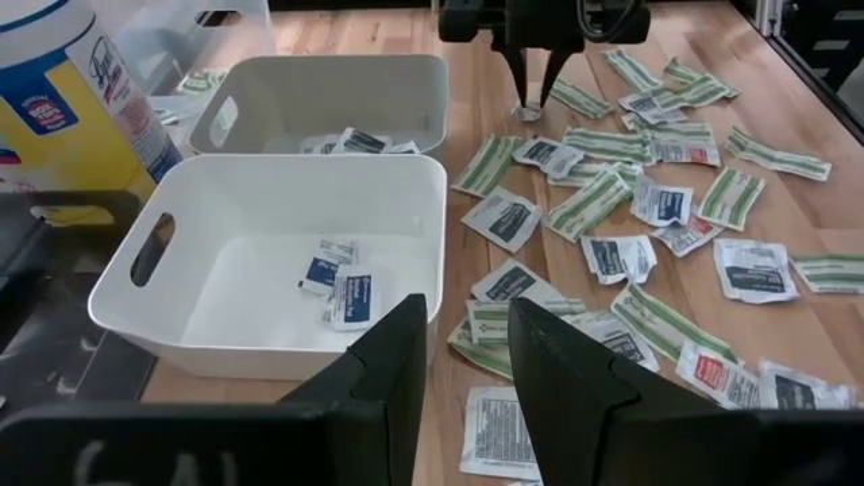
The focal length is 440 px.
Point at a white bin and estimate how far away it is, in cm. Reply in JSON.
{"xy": [220, 315], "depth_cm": 31.6}
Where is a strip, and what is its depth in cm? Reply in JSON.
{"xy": [805, 166], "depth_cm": 39.1}
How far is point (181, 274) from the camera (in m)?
0.309
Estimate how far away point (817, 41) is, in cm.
64.1
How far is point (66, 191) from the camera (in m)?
0.293
